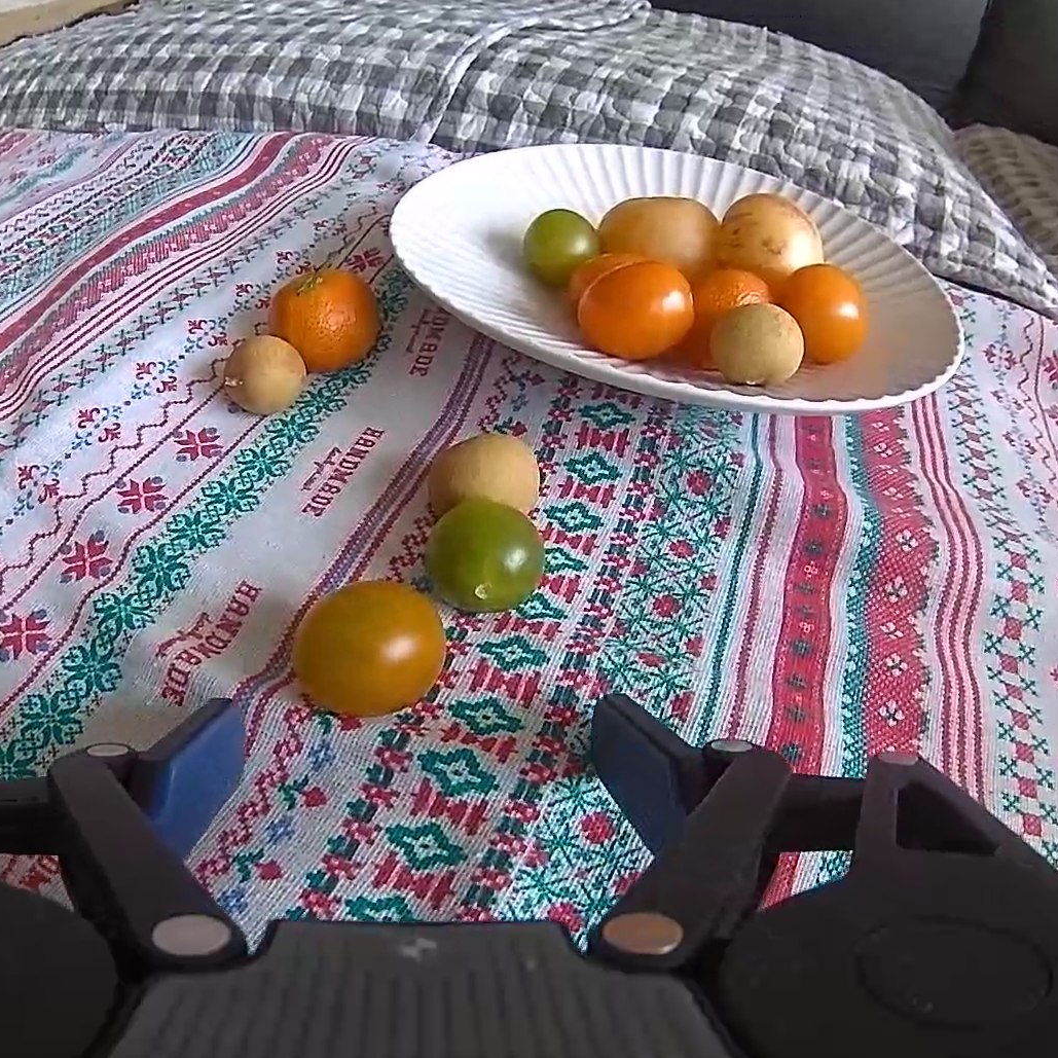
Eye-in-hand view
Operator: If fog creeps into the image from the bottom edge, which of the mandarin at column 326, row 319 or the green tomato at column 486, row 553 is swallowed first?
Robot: the green tomato
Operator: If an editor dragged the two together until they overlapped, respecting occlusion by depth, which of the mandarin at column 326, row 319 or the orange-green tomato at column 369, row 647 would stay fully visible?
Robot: the orange-green tomato
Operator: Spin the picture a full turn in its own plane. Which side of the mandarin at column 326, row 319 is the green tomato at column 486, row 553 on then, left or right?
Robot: right
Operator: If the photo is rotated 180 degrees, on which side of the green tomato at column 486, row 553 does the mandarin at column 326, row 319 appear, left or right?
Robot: right
